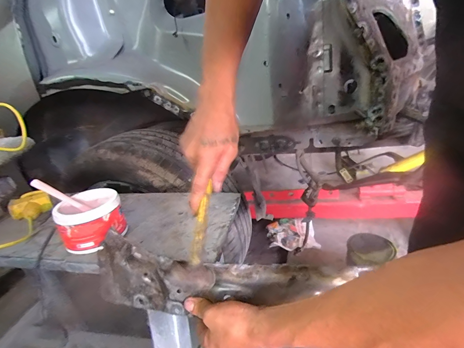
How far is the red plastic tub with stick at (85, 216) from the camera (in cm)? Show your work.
Opposite edges: (31, 182), (125, 233)
Real size ≈ 19.7 cm
Size in pixels = √((125 - 31)² + (233 - 182)²) = 107 px
Focal length ≈ 250 px
Depth = focal length × real size / size in pixels = 250 × 19.7 / 107 = 46.0 cm
